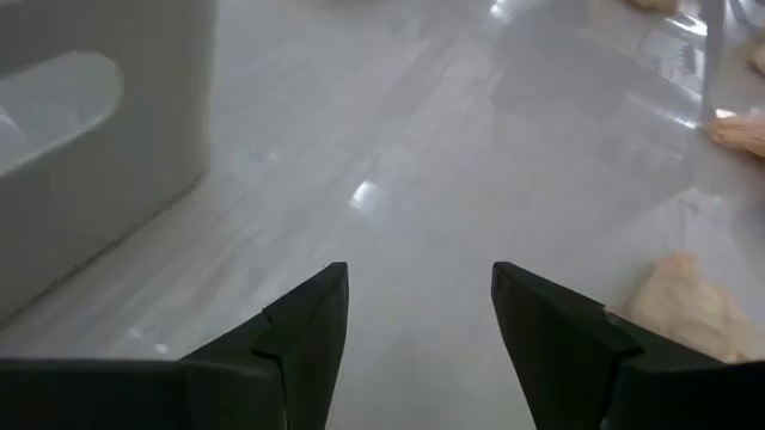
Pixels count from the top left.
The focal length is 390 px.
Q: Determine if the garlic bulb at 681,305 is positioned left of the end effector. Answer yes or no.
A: No
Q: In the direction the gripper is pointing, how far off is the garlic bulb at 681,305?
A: 3.3 cm
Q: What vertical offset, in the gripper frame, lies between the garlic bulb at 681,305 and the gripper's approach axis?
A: Down 2.8 cm
